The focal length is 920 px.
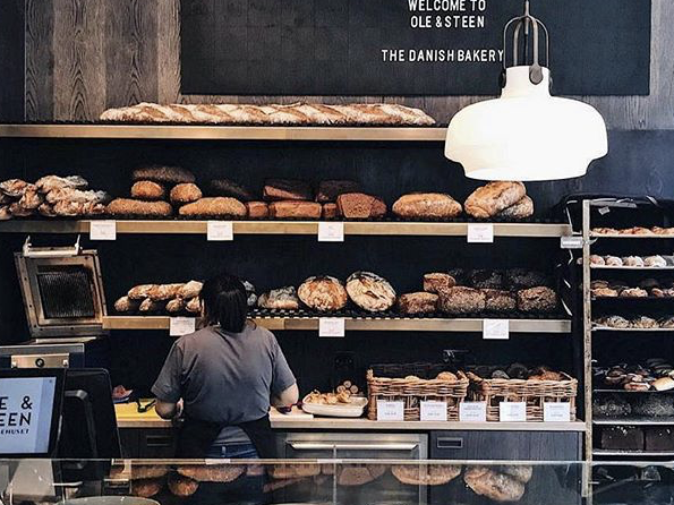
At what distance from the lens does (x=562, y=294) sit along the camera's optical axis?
161 inches

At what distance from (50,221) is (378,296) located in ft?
4.79

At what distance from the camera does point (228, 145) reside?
4410mm

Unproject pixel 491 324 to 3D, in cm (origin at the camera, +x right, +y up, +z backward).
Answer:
(65, -31, -392)

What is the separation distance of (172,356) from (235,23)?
1.81 metres

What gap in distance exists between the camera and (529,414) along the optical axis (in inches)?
153

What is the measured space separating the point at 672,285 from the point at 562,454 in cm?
89

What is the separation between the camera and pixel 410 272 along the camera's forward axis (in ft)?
14.5

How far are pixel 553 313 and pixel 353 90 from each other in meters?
1.41

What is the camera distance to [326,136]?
398 cm

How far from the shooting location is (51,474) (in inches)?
75.9

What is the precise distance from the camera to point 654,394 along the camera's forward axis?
400 cm

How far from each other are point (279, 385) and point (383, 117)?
1308mm

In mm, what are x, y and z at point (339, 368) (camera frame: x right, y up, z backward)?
(10, -536, -4260)

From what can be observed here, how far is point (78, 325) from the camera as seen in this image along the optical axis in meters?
4.11

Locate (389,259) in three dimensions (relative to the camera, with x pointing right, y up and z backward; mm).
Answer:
(250, -35, -4434)

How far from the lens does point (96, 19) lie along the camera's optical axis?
448 centimetres

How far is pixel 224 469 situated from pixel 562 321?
231cm
